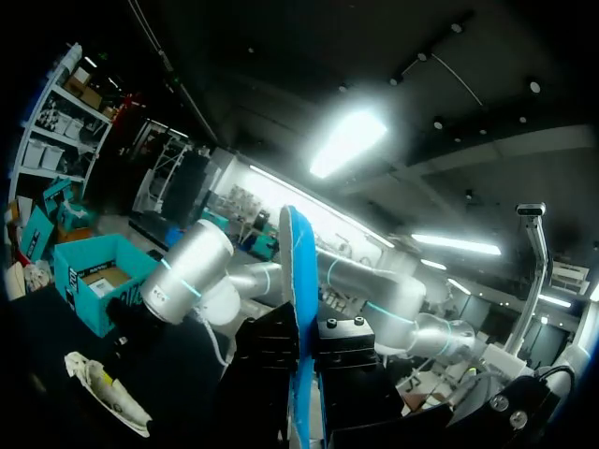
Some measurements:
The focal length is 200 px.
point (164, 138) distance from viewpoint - 3.31 meters
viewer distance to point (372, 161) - 3.64 meters
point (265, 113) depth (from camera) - 3.56 meters
